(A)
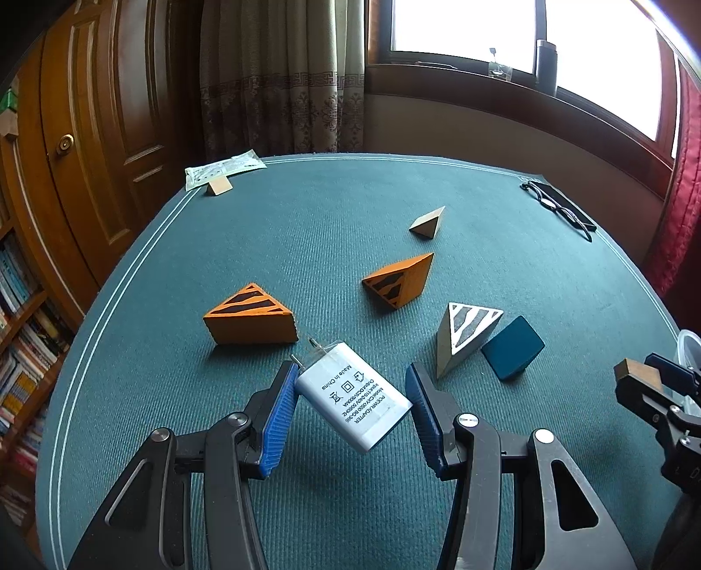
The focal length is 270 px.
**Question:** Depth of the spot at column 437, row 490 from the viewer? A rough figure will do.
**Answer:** 11 centimeters

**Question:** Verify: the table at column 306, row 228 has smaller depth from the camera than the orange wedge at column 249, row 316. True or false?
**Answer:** false

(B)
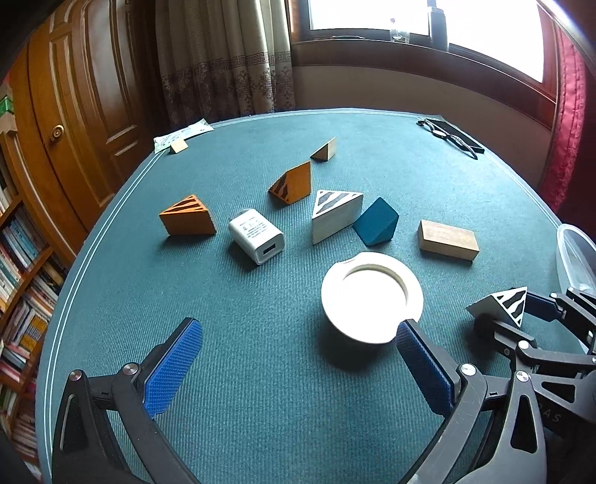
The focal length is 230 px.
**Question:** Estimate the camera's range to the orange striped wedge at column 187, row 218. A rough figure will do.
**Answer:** 20 centimeters

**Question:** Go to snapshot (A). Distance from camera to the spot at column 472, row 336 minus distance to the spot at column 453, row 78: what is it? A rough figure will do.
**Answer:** -40 centimeters

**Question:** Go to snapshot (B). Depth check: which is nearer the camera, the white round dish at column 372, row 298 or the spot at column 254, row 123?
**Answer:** the white round dish at column 372, row 298

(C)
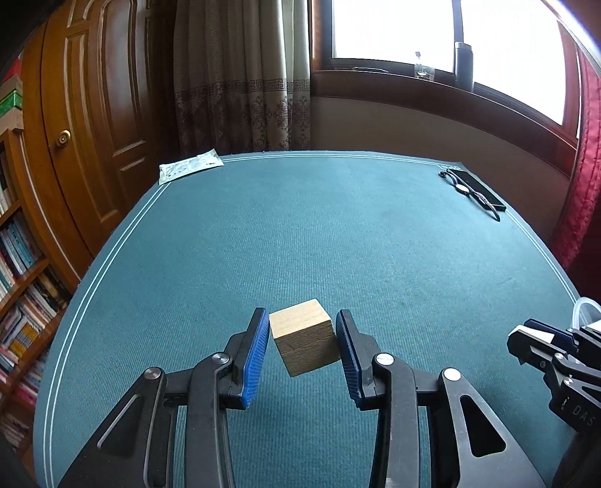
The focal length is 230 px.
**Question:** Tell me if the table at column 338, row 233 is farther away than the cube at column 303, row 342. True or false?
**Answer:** true

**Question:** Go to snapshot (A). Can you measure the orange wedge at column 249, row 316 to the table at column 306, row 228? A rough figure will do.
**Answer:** 15 centimeters

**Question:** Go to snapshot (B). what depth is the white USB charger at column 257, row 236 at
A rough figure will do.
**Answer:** 18 centimeters

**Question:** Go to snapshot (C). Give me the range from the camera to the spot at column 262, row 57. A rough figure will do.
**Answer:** 62 centimeters

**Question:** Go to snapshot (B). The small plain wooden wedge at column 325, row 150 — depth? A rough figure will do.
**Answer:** 29 centimeters

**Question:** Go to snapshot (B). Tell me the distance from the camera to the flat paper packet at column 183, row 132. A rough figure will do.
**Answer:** 45 centimeters

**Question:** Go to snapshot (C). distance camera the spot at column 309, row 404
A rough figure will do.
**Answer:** 14 centimeters

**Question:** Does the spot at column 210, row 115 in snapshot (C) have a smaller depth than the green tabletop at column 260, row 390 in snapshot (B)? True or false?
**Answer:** false

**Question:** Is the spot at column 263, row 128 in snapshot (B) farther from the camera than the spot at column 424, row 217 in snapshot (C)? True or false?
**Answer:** true

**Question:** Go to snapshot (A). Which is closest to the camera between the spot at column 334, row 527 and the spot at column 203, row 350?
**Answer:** the spot at column 334, row 527

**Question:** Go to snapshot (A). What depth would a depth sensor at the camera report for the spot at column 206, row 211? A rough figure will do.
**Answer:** 30 centimeters

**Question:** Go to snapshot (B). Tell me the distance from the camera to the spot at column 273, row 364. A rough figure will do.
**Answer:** 13 centimeters

